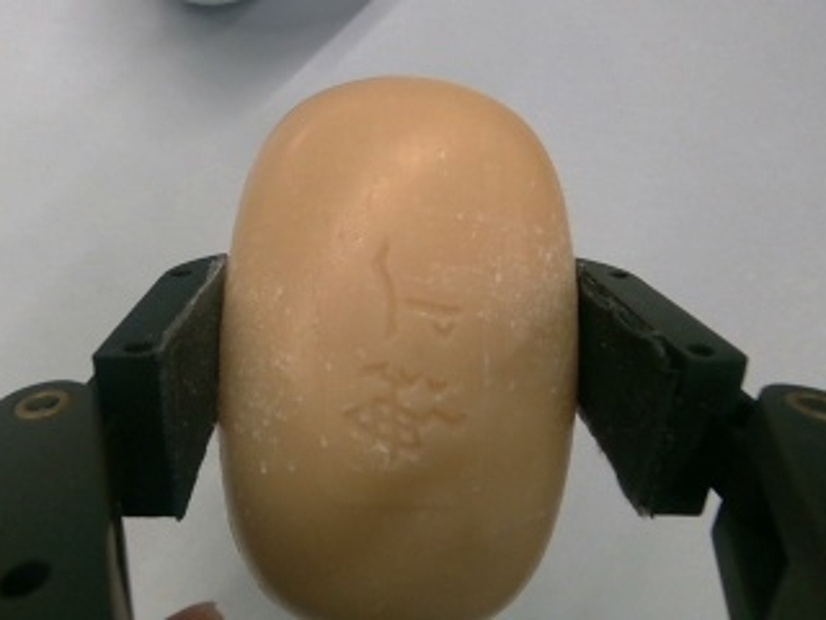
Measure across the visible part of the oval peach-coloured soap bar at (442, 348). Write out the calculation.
True size ≈ 5.6 cm
Edges: (223, 348), (574, 348)
Apparent size = 574 - 223 = 351 px
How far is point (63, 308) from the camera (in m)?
0.190
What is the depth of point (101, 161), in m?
0.202
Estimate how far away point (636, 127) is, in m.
0.211
